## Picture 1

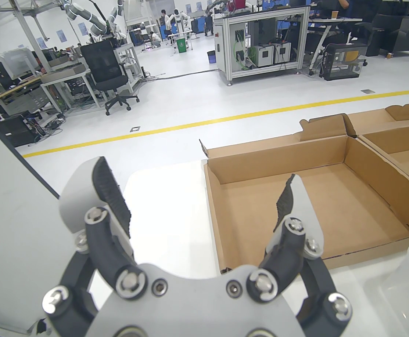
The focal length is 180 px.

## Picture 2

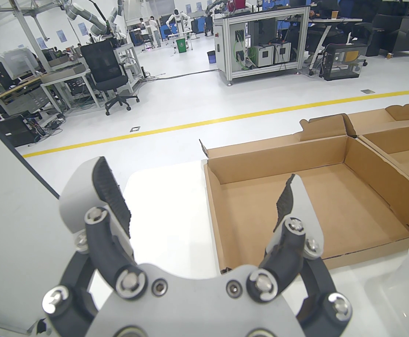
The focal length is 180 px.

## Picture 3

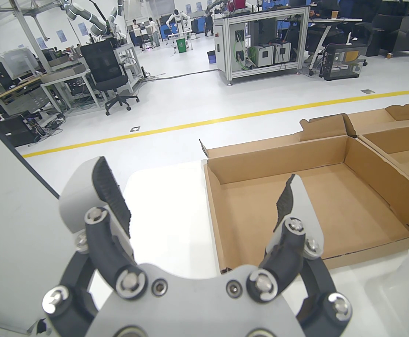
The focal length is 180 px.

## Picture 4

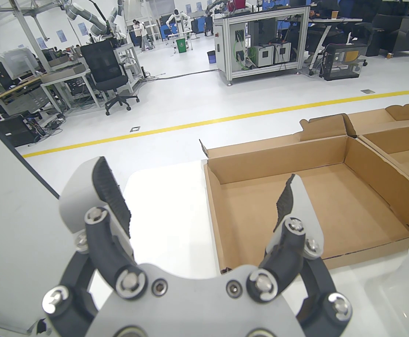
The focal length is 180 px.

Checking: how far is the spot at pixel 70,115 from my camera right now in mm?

3063 millimetres or so.

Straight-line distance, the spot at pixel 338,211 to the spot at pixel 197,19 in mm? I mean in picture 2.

Somewhere around 6773 millimetres.

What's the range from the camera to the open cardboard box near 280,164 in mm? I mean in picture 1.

Its depth is about 398 millimetres.

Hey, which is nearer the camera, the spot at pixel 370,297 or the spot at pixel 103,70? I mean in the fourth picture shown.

Looks like the spot at pixel 370,297.

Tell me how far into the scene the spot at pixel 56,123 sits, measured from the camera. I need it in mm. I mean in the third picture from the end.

Maybe 2850 millimetres.

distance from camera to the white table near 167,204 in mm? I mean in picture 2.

Its depth is about 396 millimetres.

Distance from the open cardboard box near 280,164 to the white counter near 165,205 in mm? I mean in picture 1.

Roughly 274 millimetres in a straight line.

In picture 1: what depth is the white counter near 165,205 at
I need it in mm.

The white counter near 165,205 sits about 393 millimetres away.

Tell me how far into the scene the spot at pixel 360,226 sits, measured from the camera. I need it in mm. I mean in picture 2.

Maybe 289 millimetres.

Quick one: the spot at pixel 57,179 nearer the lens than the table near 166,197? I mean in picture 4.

No.

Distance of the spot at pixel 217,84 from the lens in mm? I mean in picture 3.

2973 millimetres or so.

